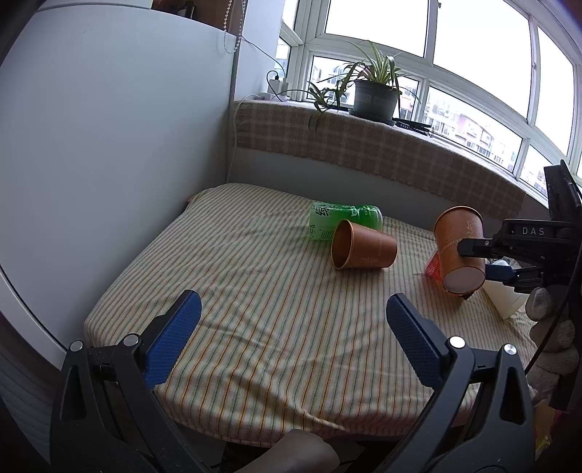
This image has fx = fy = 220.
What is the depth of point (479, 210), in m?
0.483
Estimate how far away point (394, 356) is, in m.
0.204
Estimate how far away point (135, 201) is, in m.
0.324
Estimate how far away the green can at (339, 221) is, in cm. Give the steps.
Real size: about 12.1 cm
Edges: (308, 220), (383, 224)
Size in the image = sqrt((383 - 308)^2 + (224 - 220)^2) = 75 px
Distance = focal length * real size / size in the image = 220 * 12.1 / 75 = 35.5 cm
